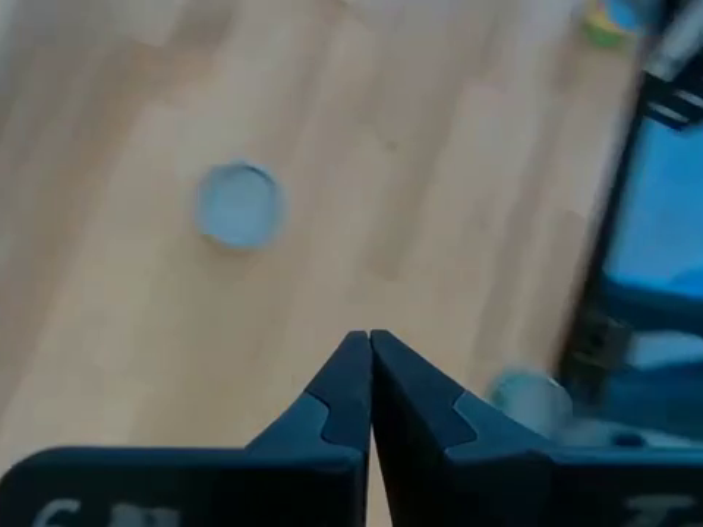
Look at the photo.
**Question:** closer to camera: the spot at pixel <10, 188> or the spot at pixel <585, 21>?
**Answer:** The spot at pixel <10, 188>, by the look of it.

**Question:** What distance separates the spot at pixel <71, 170> from the spot at pixel <56, 211>?
**Answer:** Estimated: 1.5 inches.

**Question:** In this photo, does the spot at pixel <56, 211> lie less than 21 inches from the point the shot was taken from? Write 1 for yes and 0 for no.
**Answer:** 1

**Question:** Can you tell how far the spot at pixel <154, 25> is from the camera?
**Answer:** I'd estimate 16.5 inches.

**Question:** Next: the spot at pixel <592, 49> or the spot at pixel <71, 170>, which is closer to the camera?
**Answer:** Looks like the spot at pixel <71, 170>.

**Question:** Range to the spot at pixel <595, 24>?
**Answer:** About 20.5 inches.

**Question:** What is the Euclidean distance between the spot at pixel <595, 24> and the spot at pixel <592, 49>?
**Answer:** Estimated: 1.1 inches.

